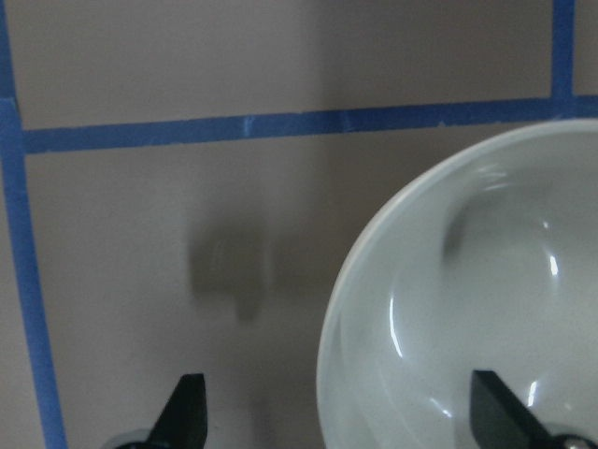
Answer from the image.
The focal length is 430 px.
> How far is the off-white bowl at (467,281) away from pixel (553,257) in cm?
4 centimeters
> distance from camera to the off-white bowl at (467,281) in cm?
20 centimeters
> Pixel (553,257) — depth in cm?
20 centimeters
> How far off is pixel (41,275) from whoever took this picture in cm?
19 centimeters
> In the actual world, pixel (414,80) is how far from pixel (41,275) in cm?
18 centimeters
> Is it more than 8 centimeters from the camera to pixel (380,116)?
Yes
